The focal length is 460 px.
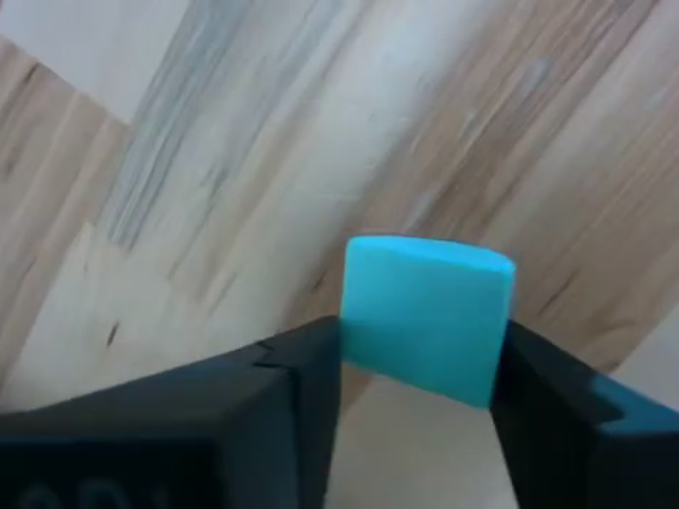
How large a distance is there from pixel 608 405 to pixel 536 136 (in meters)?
0.059

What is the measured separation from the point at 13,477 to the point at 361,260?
63 mm

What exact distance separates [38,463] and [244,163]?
8.5 cm

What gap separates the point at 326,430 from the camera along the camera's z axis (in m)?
0.080

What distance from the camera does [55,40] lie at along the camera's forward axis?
4.63 inches

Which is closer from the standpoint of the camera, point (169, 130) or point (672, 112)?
point (672, 112)

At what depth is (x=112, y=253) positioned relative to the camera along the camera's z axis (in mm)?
127

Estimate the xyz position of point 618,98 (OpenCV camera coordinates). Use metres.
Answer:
(0.058, -0.033, 0.091)

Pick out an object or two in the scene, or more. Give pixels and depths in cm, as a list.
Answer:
- cyan cube [425, 317]: 8.7 cm

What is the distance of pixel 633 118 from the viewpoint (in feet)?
0.300

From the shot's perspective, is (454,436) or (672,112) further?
(454,436)

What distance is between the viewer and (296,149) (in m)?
0.109

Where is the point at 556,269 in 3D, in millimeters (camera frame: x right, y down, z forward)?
(49, 3, 101)

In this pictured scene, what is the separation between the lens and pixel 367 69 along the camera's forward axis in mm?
102

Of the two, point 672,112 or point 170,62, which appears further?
point 170,62

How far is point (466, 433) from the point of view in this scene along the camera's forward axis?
0.114m

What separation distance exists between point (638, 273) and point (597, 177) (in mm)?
24

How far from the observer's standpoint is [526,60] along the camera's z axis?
94 mm
